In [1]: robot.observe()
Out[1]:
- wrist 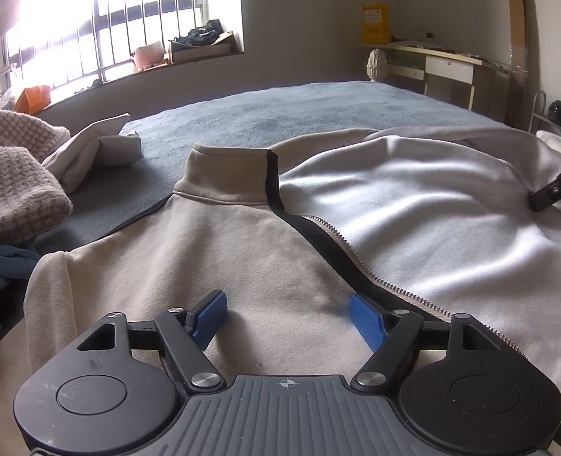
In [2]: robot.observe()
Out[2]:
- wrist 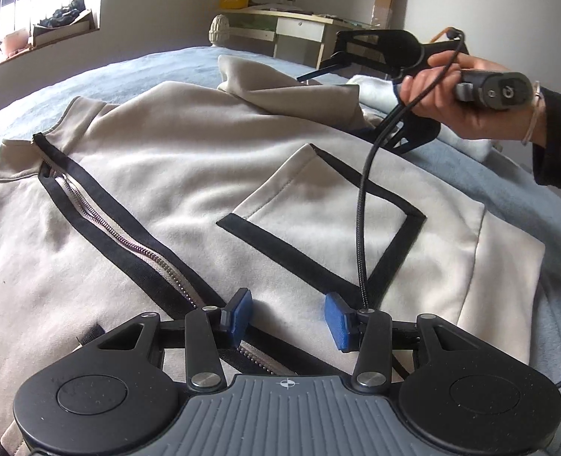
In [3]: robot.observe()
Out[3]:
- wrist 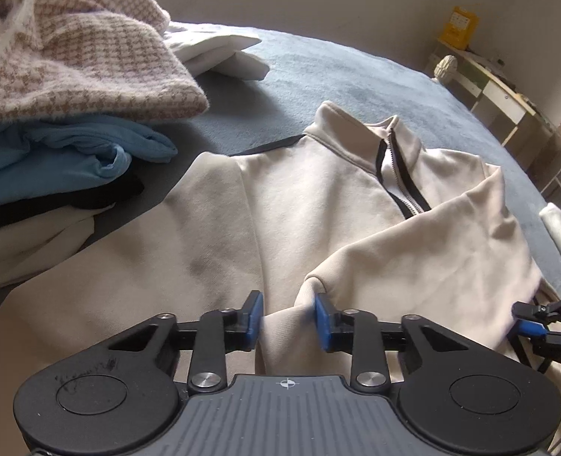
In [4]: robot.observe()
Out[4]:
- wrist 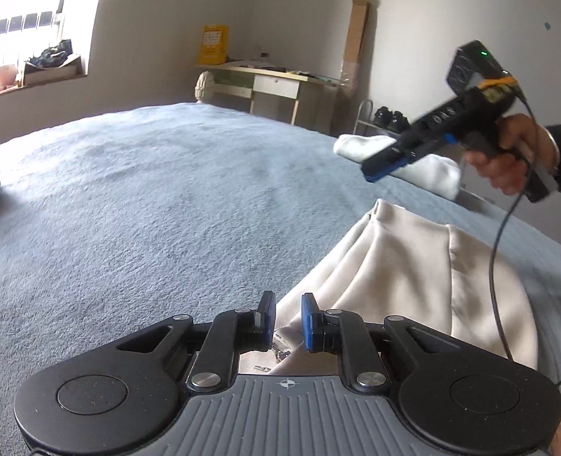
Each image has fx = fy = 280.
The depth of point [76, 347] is thirteen centimetres.
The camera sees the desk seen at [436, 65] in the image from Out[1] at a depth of one hundred six centimetres.
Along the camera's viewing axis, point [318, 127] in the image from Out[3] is thirty centimetres out.
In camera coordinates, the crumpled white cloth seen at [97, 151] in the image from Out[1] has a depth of twenty-nine centimetres.
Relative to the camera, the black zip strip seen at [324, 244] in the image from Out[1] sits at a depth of eighteen centimetres.
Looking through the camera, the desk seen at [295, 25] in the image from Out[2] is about one hundred thirteen centimetres away.
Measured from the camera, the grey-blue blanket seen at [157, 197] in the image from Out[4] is thirty-one centimetres away.
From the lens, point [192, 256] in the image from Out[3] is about eighteen centimetres away.
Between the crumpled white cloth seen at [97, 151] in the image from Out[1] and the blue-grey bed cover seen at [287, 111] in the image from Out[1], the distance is thirty-five centimetres.
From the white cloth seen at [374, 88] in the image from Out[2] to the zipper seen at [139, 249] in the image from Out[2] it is forty-nine centimetres.
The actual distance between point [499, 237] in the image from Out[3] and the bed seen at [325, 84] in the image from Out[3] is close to thirty-nine centimetres.
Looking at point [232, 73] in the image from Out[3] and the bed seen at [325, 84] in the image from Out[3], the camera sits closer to point [232, 73] in the image from Out[3].
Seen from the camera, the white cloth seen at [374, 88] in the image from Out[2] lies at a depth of forty-six centimetres.
